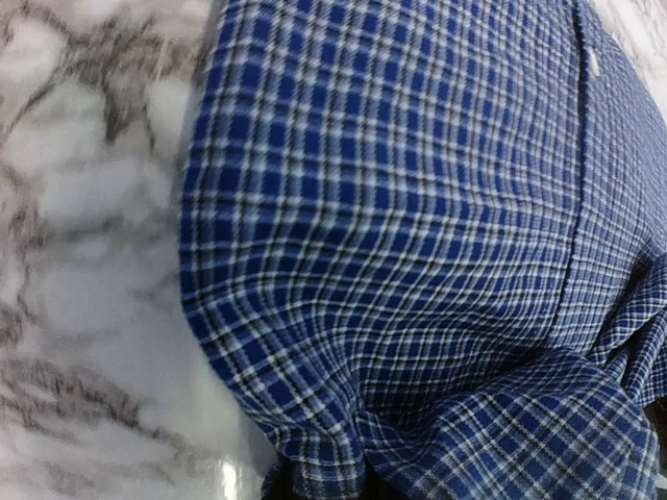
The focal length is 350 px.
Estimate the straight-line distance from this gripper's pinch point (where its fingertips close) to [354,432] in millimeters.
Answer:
13

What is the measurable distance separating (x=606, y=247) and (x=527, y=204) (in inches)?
3.07

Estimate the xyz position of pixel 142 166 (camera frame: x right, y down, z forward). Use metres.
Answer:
(-0.045, -0.021, 0.069)

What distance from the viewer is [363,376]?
10.4 centimetres

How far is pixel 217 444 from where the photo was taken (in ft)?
0.284

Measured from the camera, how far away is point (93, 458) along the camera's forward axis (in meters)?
0.070

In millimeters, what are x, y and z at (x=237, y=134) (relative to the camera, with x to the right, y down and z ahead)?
(-24, -29, 76)

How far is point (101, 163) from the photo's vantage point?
0.212 ft

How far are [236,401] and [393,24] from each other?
0.116 metres

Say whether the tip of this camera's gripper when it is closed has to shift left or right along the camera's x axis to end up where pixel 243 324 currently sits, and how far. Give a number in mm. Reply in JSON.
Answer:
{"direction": "left", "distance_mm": 24}

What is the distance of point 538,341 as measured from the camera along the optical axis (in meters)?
0.133

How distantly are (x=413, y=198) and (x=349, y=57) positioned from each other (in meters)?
0.042

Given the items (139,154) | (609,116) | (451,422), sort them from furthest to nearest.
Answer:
(609,116) > (451,422) > (139,154)

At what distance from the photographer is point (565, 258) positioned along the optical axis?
5.16 inches

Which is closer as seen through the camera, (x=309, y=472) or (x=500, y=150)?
(x=309, y=472)

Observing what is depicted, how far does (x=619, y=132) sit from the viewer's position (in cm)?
15.0

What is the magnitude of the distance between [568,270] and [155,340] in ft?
0.517

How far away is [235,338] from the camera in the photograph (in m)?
0.080

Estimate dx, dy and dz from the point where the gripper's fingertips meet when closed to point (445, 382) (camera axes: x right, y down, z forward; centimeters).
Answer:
(3.7, -0.8, 2.5)

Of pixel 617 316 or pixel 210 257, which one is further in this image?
pixel 617 316

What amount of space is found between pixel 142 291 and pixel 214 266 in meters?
0.019

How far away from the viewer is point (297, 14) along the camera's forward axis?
76mm

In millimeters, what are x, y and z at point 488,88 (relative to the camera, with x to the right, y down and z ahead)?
(51, -59, 105)

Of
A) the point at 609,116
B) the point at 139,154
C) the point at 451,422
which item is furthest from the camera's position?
the point at 609,116

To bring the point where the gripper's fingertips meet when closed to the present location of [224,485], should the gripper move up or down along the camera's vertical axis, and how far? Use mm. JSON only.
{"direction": "down", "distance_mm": 18}

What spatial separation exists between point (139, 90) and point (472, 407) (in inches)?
5.10

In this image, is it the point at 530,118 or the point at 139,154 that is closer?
the point at 139,154
